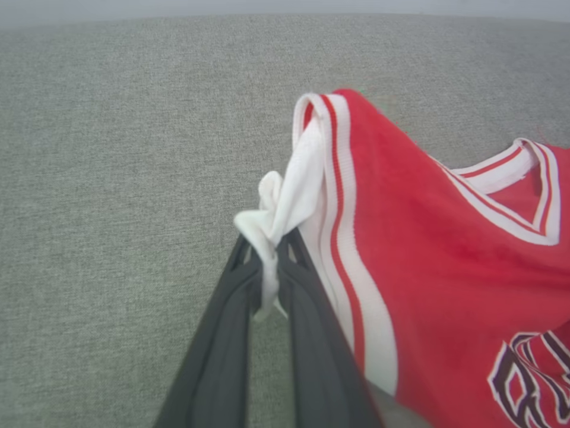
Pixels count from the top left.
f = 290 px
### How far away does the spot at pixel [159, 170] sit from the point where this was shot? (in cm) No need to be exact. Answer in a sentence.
From the lens, the spot at pixel [159, 170] is about 18cm away.

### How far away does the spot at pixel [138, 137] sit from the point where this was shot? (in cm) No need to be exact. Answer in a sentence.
From the lens, the spot at pixel [138, 137] is about 19cm away.

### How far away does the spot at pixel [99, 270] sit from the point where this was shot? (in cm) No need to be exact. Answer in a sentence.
From the lens, the spot at pixel [99, 270] is about 16cm away.

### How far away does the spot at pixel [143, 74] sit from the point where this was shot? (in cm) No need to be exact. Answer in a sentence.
From the lens, the spot at pixel [143, 74] is about 22cm away.

